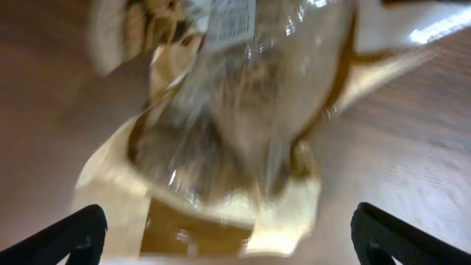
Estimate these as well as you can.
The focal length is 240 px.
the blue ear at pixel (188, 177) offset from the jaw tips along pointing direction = Blue ear not found.
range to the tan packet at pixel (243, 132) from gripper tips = 2.0 inches.
